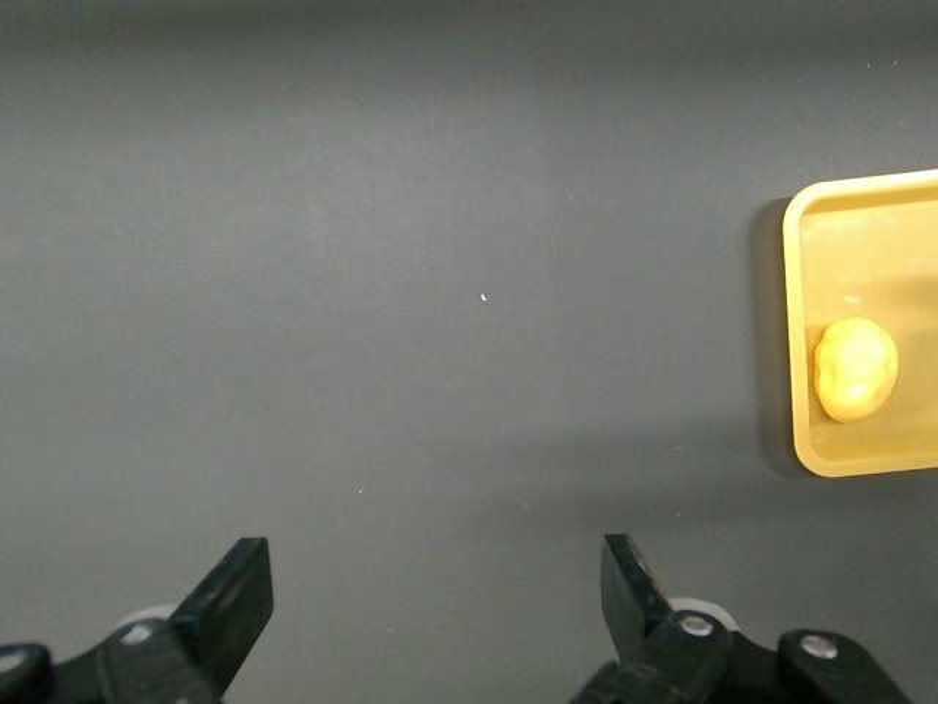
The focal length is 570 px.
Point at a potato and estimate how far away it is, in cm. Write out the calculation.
Position in the image: (856, 370)
Opposite edges: (855, 317), (855, 420)
Span in pixels = 420 − 317 = 103 px
Actual span ≈ 8.8 cm
Depth = focal length × actual span ÷ span in pixels = 570 × 8.8 ÷ 103 = 48.7 cm
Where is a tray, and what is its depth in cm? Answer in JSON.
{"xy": [850, 220], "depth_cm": 51.6}
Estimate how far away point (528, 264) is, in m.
0.53
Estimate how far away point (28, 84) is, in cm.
52.0
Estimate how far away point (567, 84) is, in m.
0.51
